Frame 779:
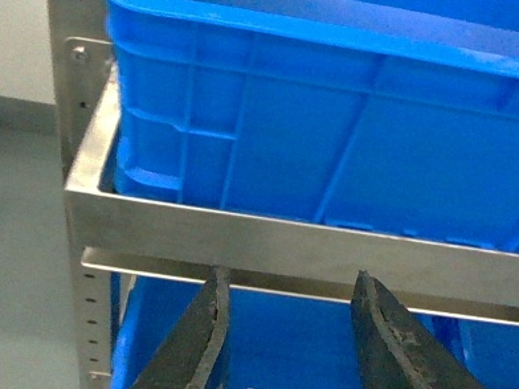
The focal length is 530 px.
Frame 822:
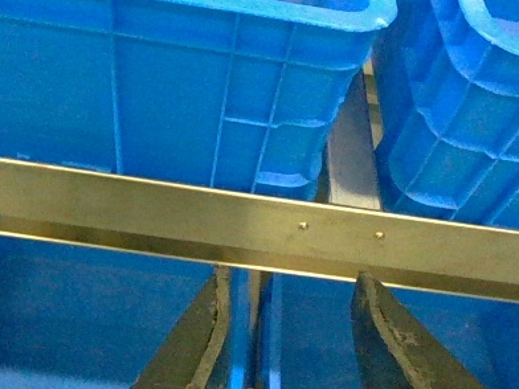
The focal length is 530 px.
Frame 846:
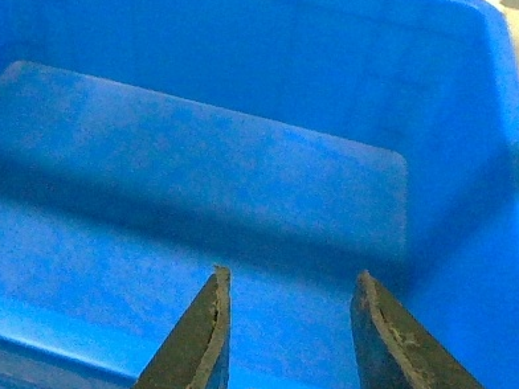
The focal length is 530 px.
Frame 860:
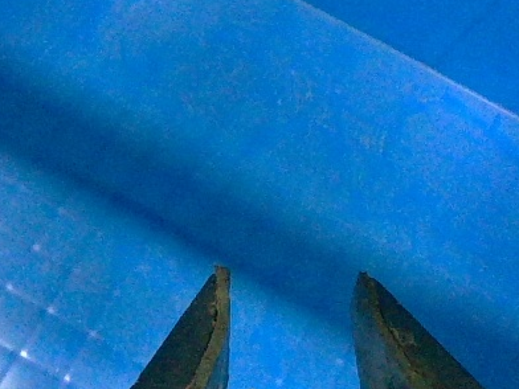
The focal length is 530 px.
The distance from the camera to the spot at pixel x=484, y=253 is twenty-eight centimetres.
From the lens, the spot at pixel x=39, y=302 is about twenty-three centimetres away.
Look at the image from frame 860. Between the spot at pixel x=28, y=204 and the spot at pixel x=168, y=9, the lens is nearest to the spot at pixel x=28, y=204.
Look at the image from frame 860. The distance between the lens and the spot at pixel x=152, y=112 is twenty-seven centimetres.
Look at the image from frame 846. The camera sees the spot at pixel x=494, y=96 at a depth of thirty-two centimetres.
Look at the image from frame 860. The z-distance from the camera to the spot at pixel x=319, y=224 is twenty-seven centimetres.
